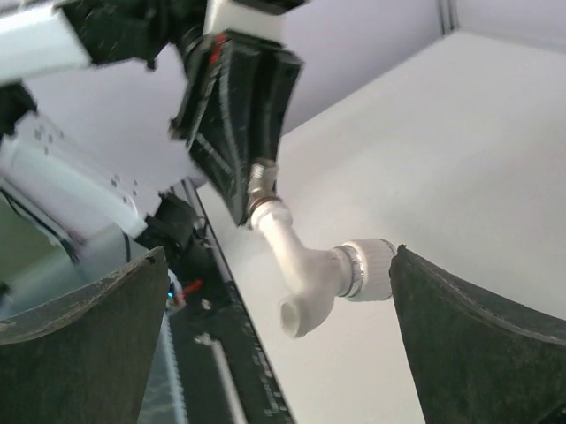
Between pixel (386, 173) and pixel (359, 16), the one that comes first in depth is pixel (386, 173).
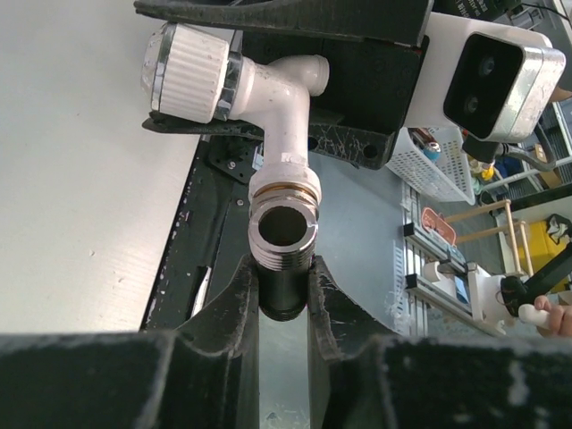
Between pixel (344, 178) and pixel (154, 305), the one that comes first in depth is pixel (154, 305).
